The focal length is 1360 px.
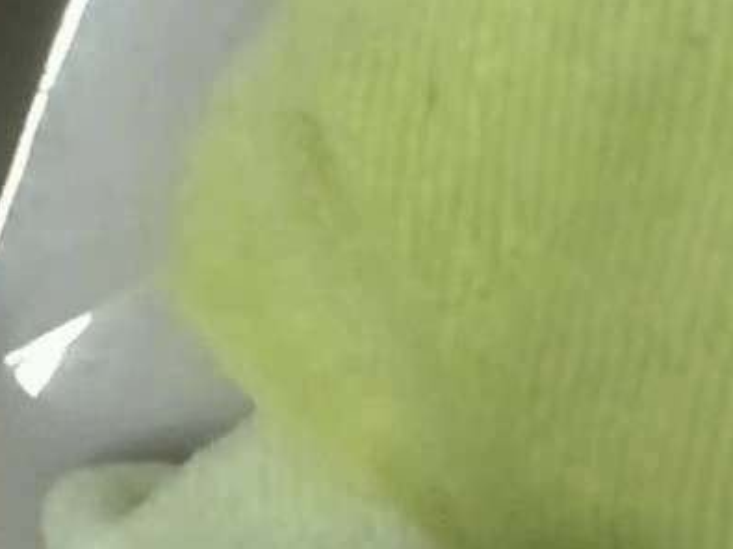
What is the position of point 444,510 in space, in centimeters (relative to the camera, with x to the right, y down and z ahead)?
(0.8, 2.4, 13.6)

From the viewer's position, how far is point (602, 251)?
5.11 inches

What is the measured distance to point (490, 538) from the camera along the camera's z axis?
0.13 metres

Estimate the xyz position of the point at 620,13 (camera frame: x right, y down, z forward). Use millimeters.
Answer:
(24, -25, 131)

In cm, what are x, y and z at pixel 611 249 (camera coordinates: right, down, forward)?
(2.3, -0.2, 13.0)

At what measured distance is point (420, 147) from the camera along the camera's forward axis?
13.5 centimetres

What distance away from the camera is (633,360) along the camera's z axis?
12.7 centimetres

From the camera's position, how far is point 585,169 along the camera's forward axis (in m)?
0.13

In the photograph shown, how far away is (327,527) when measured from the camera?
0.468 ft

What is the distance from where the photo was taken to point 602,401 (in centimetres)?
12.7

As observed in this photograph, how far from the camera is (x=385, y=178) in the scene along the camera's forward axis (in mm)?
136

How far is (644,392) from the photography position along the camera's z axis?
0.13 metres
